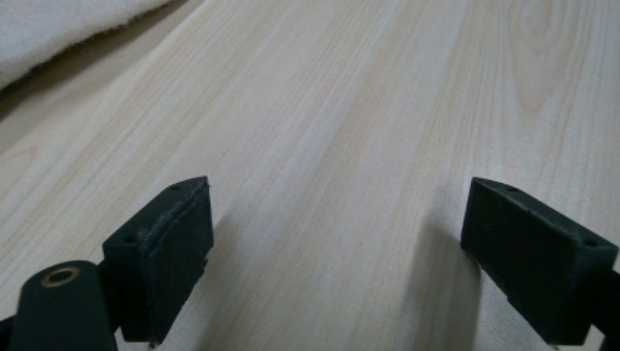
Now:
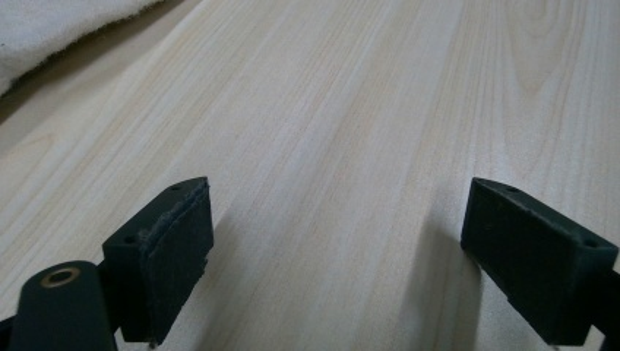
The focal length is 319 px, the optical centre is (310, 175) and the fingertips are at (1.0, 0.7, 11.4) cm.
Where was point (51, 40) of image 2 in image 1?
[35, 51]
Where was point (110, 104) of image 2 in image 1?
[95, 117]
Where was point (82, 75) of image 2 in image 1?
[68, 87]
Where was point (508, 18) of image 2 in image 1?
[510, 32]
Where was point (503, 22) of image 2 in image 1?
[505, 37]
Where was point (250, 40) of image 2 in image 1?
[243, 51]
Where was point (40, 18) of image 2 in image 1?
[24, 28]
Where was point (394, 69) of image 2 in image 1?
[389, 84]
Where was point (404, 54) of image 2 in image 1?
[400, 69]
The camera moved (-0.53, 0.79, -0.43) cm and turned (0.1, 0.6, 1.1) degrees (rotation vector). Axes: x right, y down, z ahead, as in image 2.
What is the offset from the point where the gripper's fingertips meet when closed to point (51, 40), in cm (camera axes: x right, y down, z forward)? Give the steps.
In image 1: (35, 51)
Lens distortion: small
Corrected for the turn = (35, 51) rotated by (-0.1, -0.6, -1.1) degrees = (27, 56)
Shift in x = 27 - 51 = -24 px
Pixels from centre = 27 - 310 = -283 px
Depth = (focal length × move right - pixels from centre × move ahead) / shift = (319 × (-0.53) - (-283) × (-0.43)) / (-24) = (-169.07 - 121.69) / (-24) = -290.76 / (-24) = 12.1 cm
Right of the camera = (x - centre x) × depth / focal length = (51 - 310) × 12.1 / 319 = -9.8 cm
Down from the camera = (y - centre y) × depth / focal length = (40 - 175) × 12.1 / 319 = -5.1 cm
Offset = (right, down, depth) - fingertips = (-9.8, -5.1, 12.1) - (1.0, 0.7, 11.4) = (-10.8, -5.8, 0.7) cm
Between the fingers? no
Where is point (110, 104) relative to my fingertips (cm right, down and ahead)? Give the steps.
In image 1: (95, 117)
Lens distortion: small
Corrected for the turn = (95, 117) rotated by (-0.1, -0.6, -1.1) degrees = (89, 121)
Shift in x = 89 - 110 = -21 px
Pixels from centre = 89 - 310 = -221 px
Depth = (focal length × move right - pixels from centre × move ahead) / shift = (319 × (-0.53) - (-221) × (-0.43)) / (-21) = (-169.07 - 95.03) / (-21) = -264.1 / (-21) = 12.6 cm
Right of the camera = (x - centre x) × depth / focal length = (110 - 310) × 12.6 / 319 = -7.9 cm
Down from the camera = (y - centre y) × depth / focal length = (104 - 175) × 12.6 / 319 = -2.8 cm
Offset = (right, down, depth) - fingertips = (-7.9, -2.8, 12.6) - (1.0, 0.7, 11.4) = (-8.9, -3.5, 1.2) cm
Between the fingers? no
